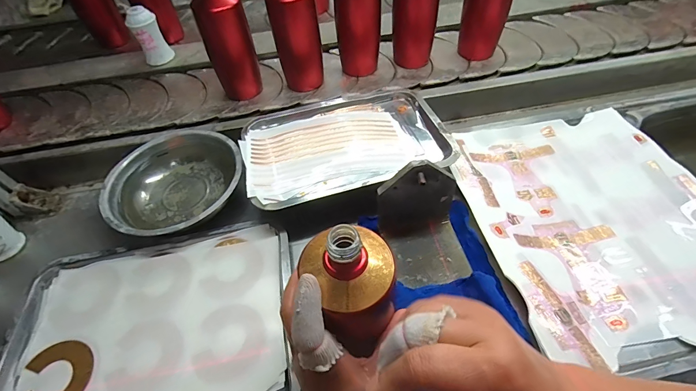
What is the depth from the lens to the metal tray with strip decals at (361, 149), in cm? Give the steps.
Opposite edges: (246, 191), (453, 138)
Actual size parallel to the image plane: about 33.5 cm
Size in the image = sqrt((453 - 246)^2 + (191 - 138)^2) = 214 px
Focal length: about 340 px
Depth = focal length * actual size / size in the image = 340 * 33.5 / 214 = 53.2 cm
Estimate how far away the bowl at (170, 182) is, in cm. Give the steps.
Opposite edges: (100, 214), (240, 151)
Actual size parallel to the image plane: about 23.4 cm
Size in the image = sqrt((240 - 100)^2 + (214 - 151)^2) = 154 px
Depth = focal length * actual size / size in the image = 340 * 23.4 / 154 = 51.7 cm
